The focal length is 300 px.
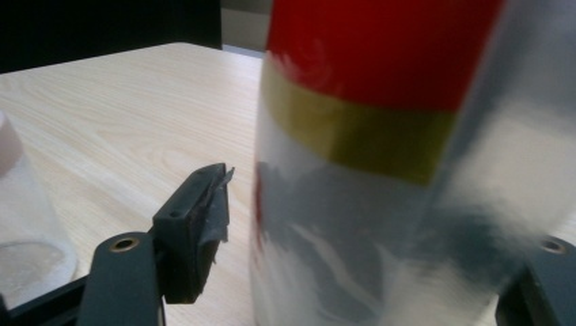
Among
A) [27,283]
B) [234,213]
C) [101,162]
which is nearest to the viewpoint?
[27,283]

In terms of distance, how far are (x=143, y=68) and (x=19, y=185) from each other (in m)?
0.428

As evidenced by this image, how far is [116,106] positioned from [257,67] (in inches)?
9.93

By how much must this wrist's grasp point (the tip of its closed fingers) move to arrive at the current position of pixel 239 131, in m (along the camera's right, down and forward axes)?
(-0.062, -0.042, 0.215)

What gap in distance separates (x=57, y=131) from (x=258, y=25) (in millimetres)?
1695

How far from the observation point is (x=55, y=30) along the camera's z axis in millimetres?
839

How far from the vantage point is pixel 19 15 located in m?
0.772

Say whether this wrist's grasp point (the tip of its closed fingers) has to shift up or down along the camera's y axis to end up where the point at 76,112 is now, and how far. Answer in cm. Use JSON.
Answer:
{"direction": "up", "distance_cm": 6.7}

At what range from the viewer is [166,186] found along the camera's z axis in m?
0.241

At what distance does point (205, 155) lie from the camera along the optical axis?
284mm

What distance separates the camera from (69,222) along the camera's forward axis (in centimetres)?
20.5

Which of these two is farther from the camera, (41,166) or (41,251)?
(41,166)

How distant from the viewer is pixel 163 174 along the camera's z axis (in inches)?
10.03

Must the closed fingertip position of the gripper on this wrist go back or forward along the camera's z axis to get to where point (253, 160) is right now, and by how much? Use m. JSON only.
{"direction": "forward", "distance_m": 0.165}

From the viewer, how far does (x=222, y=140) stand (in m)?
0.309

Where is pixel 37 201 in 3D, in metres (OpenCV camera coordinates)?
(-0.119, 0.019, 0.140)

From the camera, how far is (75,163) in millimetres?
264

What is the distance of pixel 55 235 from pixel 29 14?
958 millimetres

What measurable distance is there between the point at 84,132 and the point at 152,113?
2.95 inches

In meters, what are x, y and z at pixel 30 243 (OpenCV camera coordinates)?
(-0.118, 0.037, 0.135)

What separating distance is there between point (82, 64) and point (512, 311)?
0.628 metres

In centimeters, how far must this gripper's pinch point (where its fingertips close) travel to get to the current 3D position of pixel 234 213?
11.9

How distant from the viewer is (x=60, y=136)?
11.94 inches

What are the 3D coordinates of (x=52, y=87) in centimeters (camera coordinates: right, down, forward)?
(-32.9, -10.5, 41.0)

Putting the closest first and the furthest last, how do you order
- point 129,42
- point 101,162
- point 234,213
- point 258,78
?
1. point 234,213
2. point 101,162
3. point 258,78
4. point 129,42

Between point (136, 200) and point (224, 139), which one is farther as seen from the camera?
point (224, 139)
